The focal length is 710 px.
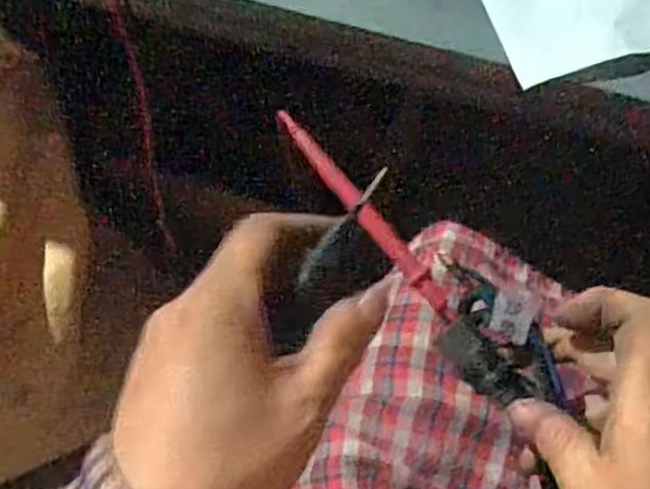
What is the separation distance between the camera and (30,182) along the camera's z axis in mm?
676

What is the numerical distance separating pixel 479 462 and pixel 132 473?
0.23 meters

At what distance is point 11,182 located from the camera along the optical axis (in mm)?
683

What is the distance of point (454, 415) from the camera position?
40.1 cm

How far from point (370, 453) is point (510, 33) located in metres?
0.25

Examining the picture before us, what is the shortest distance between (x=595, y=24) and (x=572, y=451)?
239 millimetres

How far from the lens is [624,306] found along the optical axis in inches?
11.50

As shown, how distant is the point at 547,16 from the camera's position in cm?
40.5

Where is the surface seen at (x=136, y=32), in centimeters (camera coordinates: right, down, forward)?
(-11.5, -13.0, 45.1)

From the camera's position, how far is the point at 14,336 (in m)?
0.67

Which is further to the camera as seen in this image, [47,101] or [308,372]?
[47,101]

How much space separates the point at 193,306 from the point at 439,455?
0.21 m

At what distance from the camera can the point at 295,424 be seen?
9.34 inches

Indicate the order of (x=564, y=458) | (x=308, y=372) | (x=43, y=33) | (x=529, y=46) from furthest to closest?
(x=43, y=33), (x=529, y=46), (x=564, y=458), (x=308, y=372)

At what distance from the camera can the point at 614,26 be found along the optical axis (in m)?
0.39

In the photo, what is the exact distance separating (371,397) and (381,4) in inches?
9.09

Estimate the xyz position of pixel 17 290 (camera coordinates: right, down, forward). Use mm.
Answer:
(-279, 43, 668)

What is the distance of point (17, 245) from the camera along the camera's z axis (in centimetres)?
66.8

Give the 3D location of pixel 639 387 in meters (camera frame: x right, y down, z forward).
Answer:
(0.129, 0.058, 0.281)

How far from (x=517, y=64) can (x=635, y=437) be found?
21.1 centimetres

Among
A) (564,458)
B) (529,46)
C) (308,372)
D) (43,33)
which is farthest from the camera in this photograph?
(43,33)
